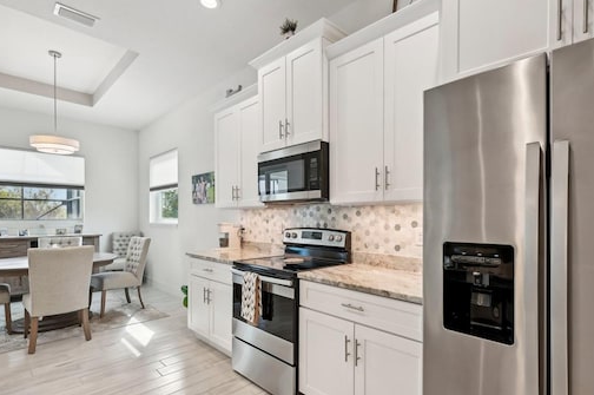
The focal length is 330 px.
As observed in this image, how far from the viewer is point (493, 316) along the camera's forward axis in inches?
47.3

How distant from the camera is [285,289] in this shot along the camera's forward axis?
2190mm

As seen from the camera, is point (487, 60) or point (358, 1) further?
point (358, 1)

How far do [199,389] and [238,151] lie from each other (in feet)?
7.06

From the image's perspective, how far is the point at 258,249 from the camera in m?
3.57

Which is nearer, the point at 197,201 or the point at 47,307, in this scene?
the point at 47,307

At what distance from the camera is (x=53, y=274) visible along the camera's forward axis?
317 cm

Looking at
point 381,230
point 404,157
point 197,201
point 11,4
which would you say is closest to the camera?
point 404,157

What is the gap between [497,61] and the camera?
1.36m

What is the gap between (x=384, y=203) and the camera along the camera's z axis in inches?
87.2

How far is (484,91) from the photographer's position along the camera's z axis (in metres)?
1.24

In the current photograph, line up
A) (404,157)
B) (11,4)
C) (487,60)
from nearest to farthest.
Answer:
(487,60), (404,157), (11,4)

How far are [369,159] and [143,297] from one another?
4.50 metres

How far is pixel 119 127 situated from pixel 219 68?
11.5ft

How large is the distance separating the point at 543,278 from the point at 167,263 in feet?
17.6

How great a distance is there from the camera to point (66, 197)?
19.5 feet

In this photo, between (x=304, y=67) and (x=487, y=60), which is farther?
(x=304, y=67)

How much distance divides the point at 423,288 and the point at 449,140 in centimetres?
64

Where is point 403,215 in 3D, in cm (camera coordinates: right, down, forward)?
(76, 13, 228)

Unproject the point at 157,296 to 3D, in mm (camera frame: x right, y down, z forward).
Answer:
(-2190, 1571, 5185)

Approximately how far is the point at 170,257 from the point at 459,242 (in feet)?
16.4

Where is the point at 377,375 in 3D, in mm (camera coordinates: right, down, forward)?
(435, 958, 1697)

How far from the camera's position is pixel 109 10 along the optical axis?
2904 millimetres
